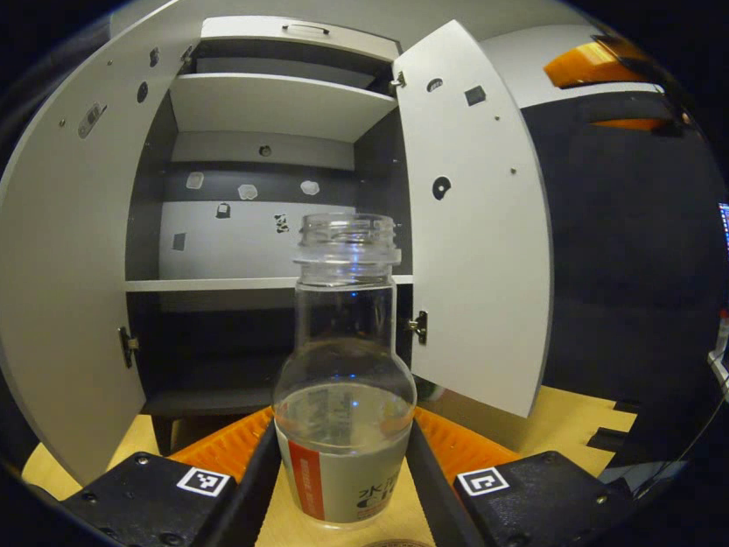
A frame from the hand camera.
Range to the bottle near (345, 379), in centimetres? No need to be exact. 9 centimetres
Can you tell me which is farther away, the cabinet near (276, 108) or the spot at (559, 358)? The spot at (559, 358)
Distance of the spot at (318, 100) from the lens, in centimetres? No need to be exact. 50 centimetres
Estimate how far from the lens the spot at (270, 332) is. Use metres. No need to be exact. 0.58 metres
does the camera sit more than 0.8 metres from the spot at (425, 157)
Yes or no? No
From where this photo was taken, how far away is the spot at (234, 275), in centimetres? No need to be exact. 59 centimetres
